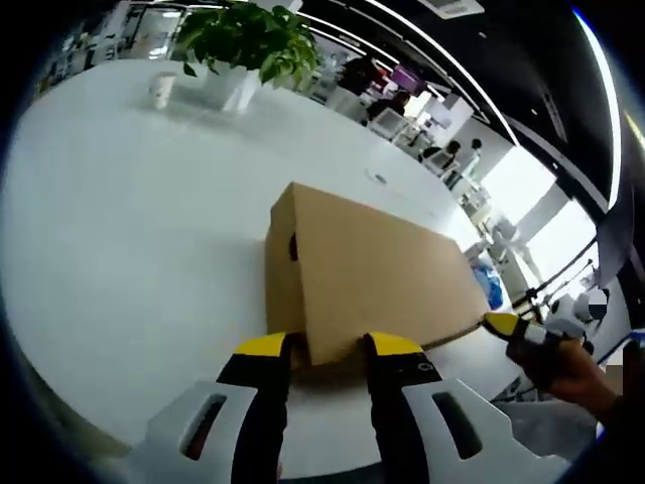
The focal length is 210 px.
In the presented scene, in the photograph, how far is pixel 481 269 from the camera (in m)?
0.460

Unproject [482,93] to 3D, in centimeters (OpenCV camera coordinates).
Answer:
(337.4, -326.9, 294.8)

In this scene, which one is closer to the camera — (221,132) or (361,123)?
(221,132)

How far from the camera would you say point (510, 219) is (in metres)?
3.373

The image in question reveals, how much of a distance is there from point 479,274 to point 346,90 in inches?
105.02

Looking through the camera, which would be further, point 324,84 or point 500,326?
point 324,84

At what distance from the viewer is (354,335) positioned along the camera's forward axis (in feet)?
0.382

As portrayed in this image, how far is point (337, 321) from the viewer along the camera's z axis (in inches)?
4.64

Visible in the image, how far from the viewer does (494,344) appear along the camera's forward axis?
37.3 cm

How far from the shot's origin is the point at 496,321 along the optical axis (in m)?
0.198

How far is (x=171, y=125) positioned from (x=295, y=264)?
0.404m

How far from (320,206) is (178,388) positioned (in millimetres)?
197

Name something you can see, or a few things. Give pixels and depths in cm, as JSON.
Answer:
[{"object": "closed plain-brown shoe box", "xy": [378, 272], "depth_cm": 15.8}]

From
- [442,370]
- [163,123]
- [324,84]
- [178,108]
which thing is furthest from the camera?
[324,84]

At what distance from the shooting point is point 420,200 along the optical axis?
65.4 centimetres

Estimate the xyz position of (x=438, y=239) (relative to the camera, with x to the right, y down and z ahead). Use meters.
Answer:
(0.141, -0.002, 0.252)

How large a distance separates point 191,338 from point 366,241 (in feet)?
0.567

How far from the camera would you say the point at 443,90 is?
483.6 cm
